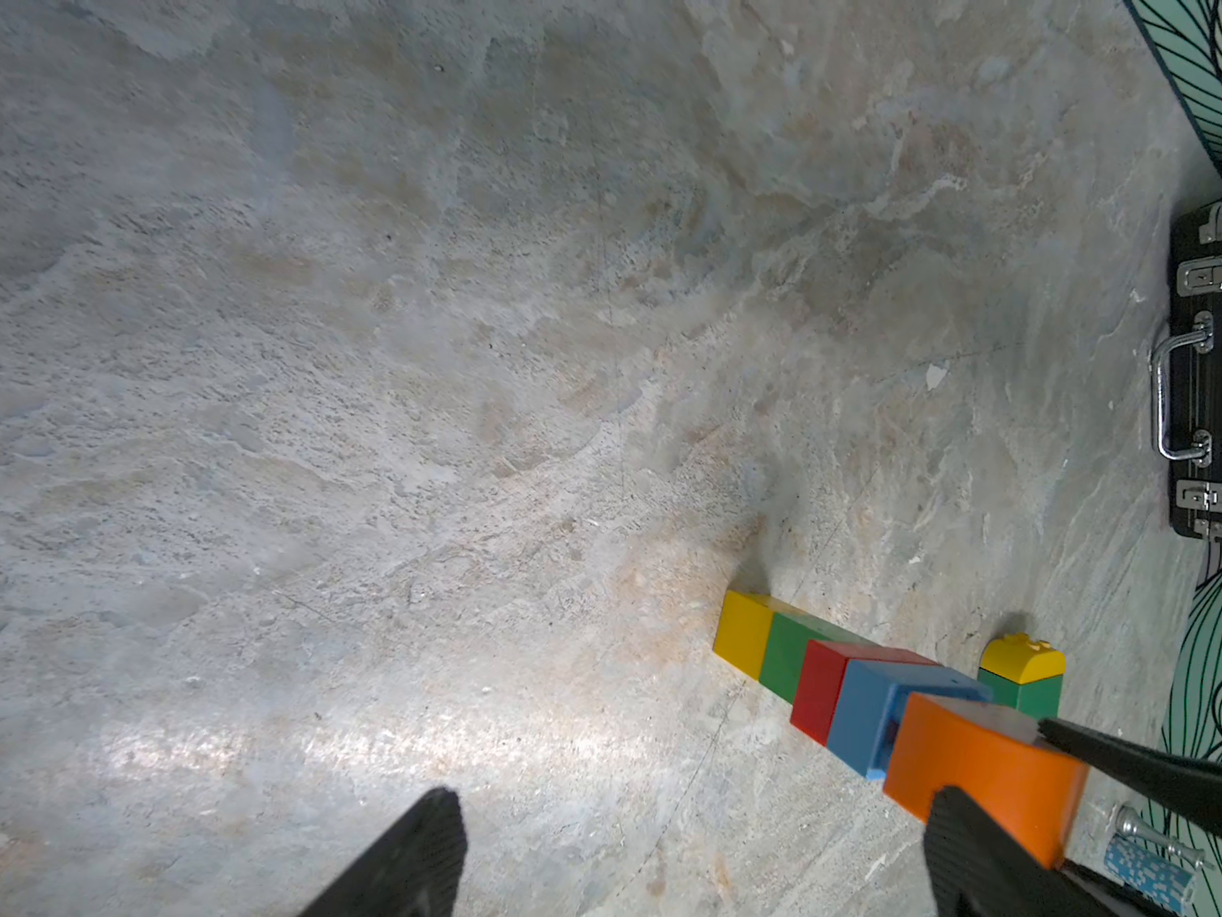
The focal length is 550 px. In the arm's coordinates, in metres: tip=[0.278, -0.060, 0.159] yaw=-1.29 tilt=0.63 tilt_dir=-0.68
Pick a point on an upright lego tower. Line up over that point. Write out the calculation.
Upright lego tower: pixel (818, 676)
Going straight down, the gripper lands at: (502, 587)
Gap right in the picture ≈ 0.098 m
Gap up in the picture ≈ -0.026 m
Picture right, in the arm's axes = (cos(yaw), sin(yaw)) = (cos(-1.29), sin(-1.29)) = (0.277, -0.961)
Picture up, in the arm's axes = (-sin(yaw), cos(yaw)) = (0.961, 0.277)
Move = gap right × picture right + gap up × picture up = 0.098 × (0.277, -0.961) + (-0.026) × (0.961, 0.277) = (0.002, -0.101) m
New position = tip + move = (0.278, -0.060) + (0.002, -0.101) = (0.280, -0.161) m
Length of the move = √(0.002² + (-0.101)²) = 0.101 m
Lined up already (within 0.02 m)? 0.101 ≥ 0.02, so no
